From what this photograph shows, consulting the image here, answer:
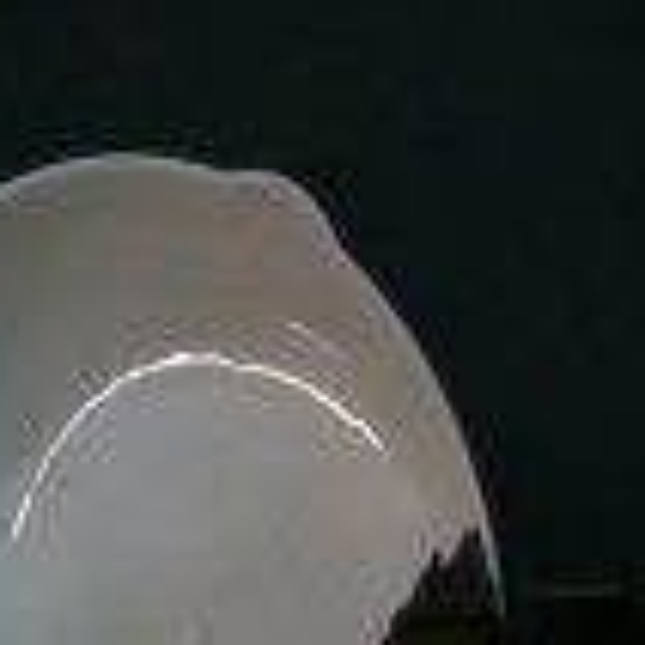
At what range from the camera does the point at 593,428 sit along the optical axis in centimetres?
17.6

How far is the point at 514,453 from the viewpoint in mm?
179

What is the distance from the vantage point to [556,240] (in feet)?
0.598

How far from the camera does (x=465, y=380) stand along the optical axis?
18.3 centimetres

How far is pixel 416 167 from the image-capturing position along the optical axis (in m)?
0.190

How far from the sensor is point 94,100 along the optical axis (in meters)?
0.208

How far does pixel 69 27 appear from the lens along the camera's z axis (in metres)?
0.211

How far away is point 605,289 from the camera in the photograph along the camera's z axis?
17.9cm

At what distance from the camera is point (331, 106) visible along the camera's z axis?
0.643 feet
